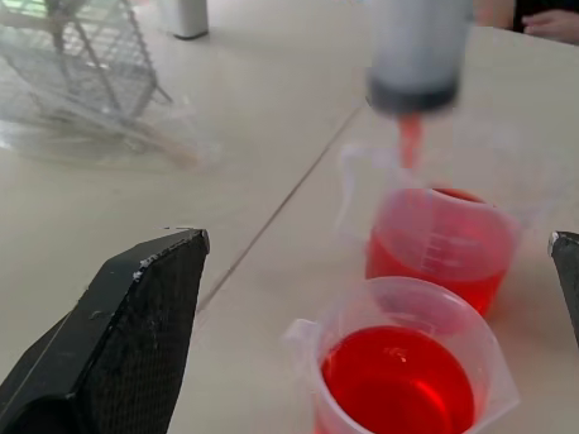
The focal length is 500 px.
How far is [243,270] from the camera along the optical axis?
333 mm

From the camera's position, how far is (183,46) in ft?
1.916

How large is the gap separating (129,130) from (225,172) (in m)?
0.082

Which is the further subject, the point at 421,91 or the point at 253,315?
the point at 253,315

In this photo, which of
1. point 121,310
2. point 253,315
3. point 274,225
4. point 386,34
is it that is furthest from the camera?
point 274,225

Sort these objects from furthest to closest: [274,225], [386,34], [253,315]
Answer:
1. [274,225]
2. [253,315]
3. [386,34]

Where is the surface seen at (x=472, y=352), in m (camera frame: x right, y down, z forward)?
(0.078, 0.058, 0.208)

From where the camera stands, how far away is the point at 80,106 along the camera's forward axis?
36.7cm

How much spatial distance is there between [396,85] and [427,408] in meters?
0.152

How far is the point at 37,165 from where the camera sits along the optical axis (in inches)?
16.07

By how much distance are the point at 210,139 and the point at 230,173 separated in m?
0.048

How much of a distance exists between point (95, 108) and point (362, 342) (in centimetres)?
26.6

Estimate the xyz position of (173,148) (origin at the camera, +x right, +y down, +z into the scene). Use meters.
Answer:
(-0.094, -0.056, 0.419)

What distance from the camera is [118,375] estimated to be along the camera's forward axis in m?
0.066

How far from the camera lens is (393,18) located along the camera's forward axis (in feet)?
0.628

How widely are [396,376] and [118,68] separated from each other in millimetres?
295

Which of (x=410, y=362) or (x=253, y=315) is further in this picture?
(x=253, y=315)

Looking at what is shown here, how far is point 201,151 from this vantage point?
423 millimetres

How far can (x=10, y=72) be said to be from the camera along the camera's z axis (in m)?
0.335

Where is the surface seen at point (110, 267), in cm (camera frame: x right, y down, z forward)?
(-2.7, 0.8, 7.7)

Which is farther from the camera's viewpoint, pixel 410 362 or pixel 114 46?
pixel 114 46

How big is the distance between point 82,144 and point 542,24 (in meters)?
0.831

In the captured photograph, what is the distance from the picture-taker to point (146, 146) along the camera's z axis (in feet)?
1.378
